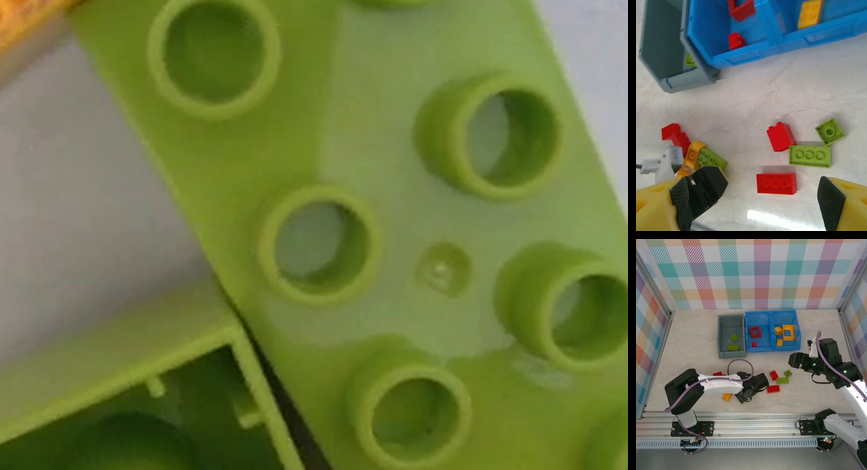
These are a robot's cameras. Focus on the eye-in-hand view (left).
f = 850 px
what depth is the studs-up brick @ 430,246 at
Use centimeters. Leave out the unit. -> 6.8
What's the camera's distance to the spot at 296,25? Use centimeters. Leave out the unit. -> 6.3
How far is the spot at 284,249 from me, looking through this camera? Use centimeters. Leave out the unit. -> 6.7
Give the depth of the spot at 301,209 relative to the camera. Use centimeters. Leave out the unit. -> 6.7
